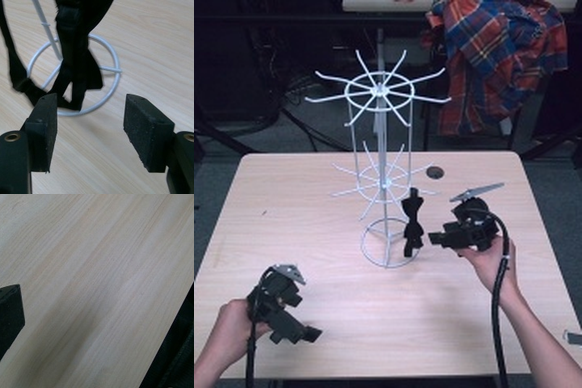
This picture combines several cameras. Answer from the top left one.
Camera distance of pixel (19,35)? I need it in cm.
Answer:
29.5 cm
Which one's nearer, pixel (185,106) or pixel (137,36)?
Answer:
pixel (185,106)
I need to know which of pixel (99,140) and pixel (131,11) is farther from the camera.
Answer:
pixel (131,11)
